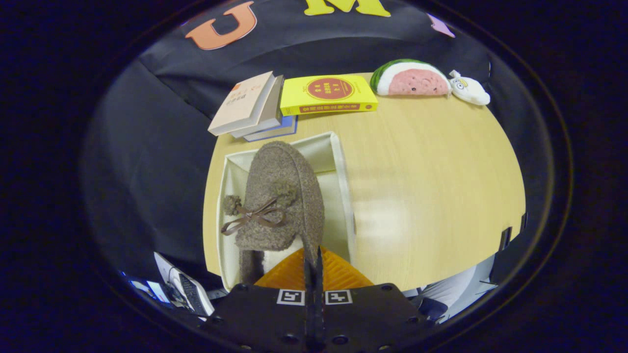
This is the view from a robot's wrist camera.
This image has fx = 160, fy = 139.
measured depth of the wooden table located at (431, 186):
29.4 cm
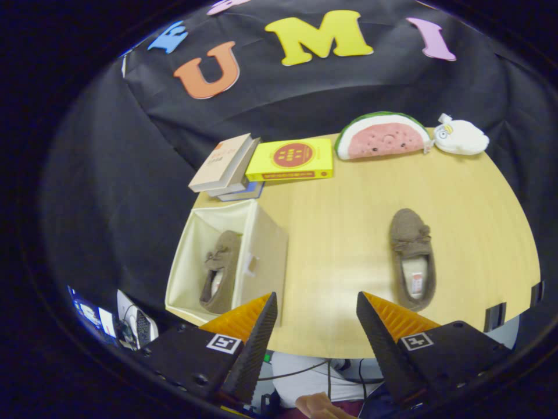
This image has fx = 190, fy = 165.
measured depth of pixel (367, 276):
32.5 cm
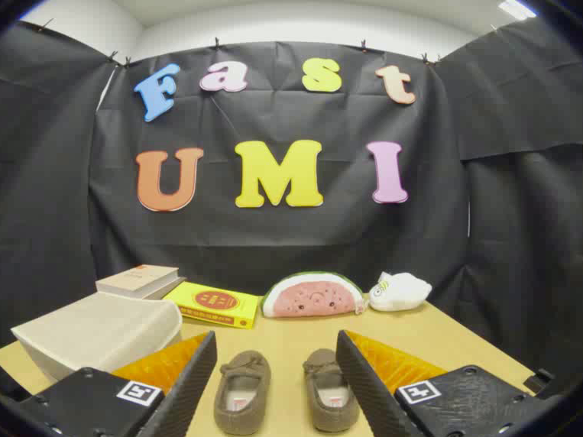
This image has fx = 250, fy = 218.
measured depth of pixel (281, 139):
100.0 cm
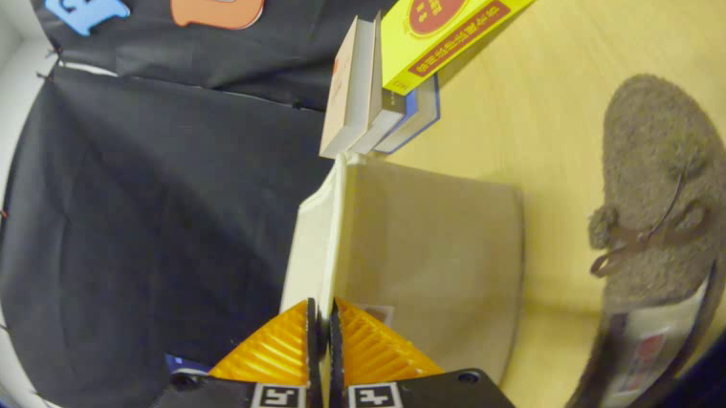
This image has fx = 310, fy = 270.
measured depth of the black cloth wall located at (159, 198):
96.2 cm
